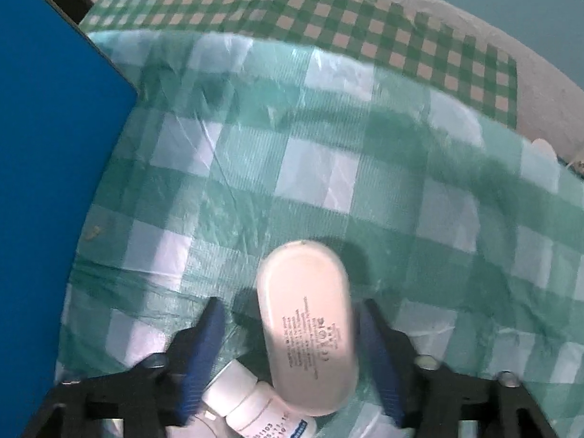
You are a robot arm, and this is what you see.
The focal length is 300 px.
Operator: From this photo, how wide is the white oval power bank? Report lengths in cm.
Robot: about 3 cm
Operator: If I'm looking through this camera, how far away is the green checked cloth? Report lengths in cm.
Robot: about 13 cm
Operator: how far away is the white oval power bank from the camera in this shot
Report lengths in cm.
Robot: about 10 cm
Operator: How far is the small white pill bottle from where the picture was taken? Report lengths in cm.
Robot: about 10 cm
